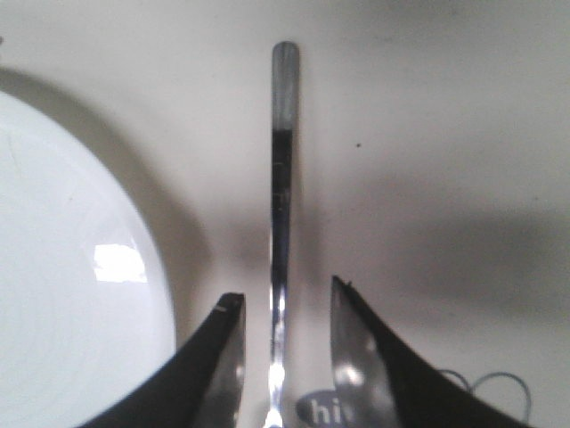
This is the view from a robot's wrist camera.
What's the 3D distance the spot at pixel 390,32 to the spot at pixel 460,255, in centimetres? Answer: 8 centimetres
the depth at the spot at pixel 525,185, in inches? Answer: 6 inches
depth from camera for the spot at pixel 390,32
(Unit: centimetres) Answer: 15 centimetres
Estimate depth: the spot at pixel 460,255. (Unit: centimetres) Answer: 16 centimetres
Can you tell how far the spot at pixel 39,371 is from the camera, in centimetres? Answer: 18 centimetres
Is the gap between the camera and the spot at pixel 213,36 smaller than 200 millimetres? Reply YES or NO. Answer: YES
